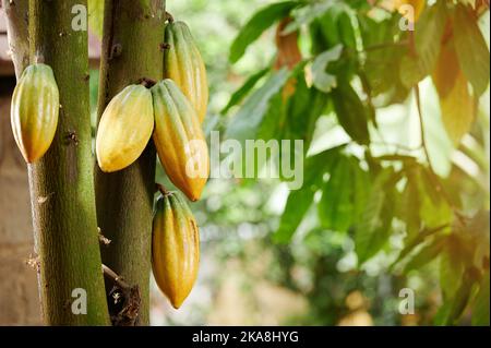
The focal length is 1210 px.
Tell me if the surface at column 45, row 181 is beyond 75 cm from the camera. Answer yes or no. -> Yes.
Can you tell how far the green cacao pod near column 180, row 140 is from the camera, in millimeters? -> It's roughly 1495 mm from the lens.
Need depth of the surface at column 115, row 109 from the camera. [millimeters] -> Somewhere near 1481 mm.
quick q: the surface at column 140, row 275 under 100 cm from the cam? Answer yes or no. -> No.
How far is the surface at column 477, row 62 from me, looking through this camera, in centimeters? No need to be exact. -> The depth is 217 cm.
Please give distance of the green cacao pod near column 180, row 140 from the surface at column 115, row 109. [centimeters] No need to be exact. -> It's about 9 cm.
